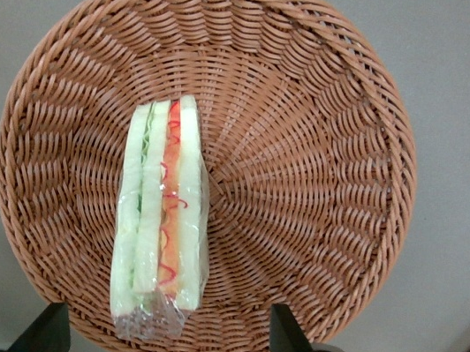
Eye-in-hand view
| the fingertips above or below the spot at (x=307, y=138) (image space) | below |
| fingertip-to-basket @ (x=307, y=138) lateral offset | right: 97 mm |
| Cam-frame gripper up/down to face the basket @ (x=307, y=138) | up |
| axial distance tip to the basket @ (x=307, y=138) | 112 mm |
